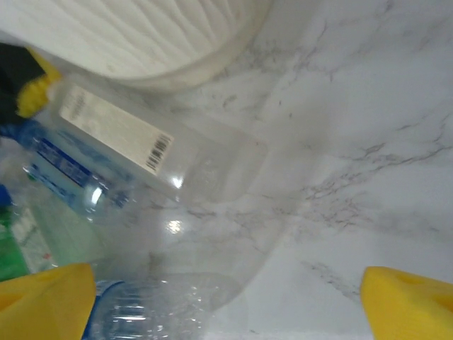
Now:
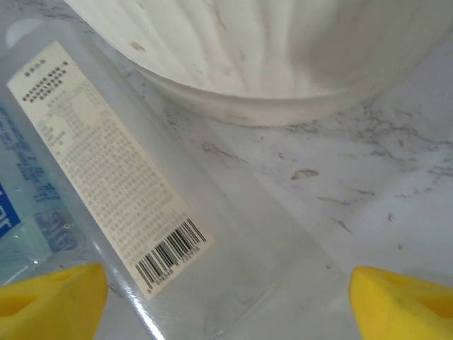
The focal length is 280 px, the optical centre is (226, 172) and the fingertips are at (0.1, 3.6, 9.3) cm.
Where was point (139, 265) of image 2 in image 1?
[147, 163]
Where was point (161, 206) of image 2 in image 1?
[148, 135]
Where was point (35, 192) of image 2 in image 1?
[92, 159]
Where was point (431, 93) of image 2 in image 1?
[282, 24]
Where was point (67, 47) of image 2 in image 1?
[81, 85]
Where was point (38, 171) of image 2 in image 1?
[91, 151]
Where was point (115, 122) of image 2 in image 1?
[116, 109]
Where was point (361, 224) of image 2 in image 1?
[266, 113]
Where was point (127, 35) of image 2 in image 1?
[104, 64]
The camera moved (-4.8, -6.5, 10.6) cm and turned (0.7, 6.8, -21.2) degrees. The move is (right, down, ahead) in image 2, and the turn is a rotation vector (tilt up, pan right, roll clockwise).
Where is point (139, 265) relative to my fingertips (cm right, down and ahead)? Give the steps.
Same point in image 1: (147, 163)
Lens distortion: small
With the camera's turn undone = (147, 163) rotated by (-0.7, -6.8, 21.2) degrees = (119, 131)
Disparity in y = 131 - 265 = -134 px
Pixels from centre = 131 - 172 = -41 px
Depth = (focal length * move down - pixels from centre * move ahead) / disparity = (280 * (-6.5) - (-41) * 10.6) / (-134) = (-1820 - (-434.6)) / (-134) = -1385.4 / (-134) = 10.3 cm
Right of the camera = (x - centre x) * depth / focal length = (139 - 226) * 10.3 / 280 = -3.2 cm
Down from the camera = (y - centre y) * depth / focal length = (265 - 172) * 10.3 / 280 = 3.4 cm
Offset = (right, down, depth) - fingertips = (-3.2, 3.4, 10.3) - (0.1, 3.6, 9.3) = (-3.3, -0.2, 1.0) cm
Between the fingers? maybe
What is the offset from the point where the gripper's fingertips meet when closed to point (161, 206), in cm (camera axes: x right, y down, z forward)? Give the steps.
Same point in image 1: (148, 135)
Lens distortion: small
With the camera's turn undone = (148, 135) rotated by (-0.7, -6.8, 21.2) degrees = (131, 104)
Disparity in y = 104 - 206 = -102 px
Pixels from centre = 104 - 172 = -68 px
Depth = (focal length * move down - pixels from centre * move ahead) / disparity = (280 * (-6.5) - (-68) * 10.6) / (-102) = (-1820 - (-720.8)) / (-102) = -1099.2 / (-102) = 10.8 cm
Right of the camera = (x - centre x) * depth / focal length = (161 - 226) * 10.8 / 280 = -2.5 cm
Down from the camera = (y - centre y) * depth / focal length = (206 - 172) * 10.8 / 280 = 1.3 cm
Offset = (right, down, depth) - fingertips = (-2.5, 1.3, 10.8) - (0.1, 3.6, 9.3) = (-2.6, -2.3, 1.5) cm
Between the fingers? no
